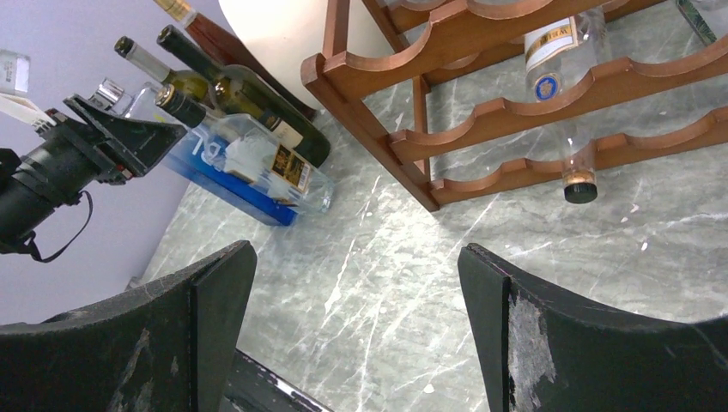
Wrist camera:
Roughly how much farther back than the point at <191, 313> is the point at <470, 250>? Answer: approx. 3.7 centimetres
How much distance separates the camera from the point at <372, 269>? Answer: approx. 50.5 centimetres
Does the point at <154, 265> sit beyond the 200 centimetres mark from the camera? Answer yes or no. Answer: no
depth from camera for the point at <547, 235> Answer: approx. 40.9 centimetres
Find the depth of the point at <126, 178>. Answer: approx. 40.5 centimetres
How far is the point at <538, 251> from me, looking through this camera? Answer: approx. 40.7 centimetres
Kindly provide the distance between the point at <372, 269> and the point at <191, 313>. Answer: approx. 41.5 centimetres
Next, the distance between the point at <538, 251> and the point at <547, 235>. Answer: approx. 2.0 centimetres
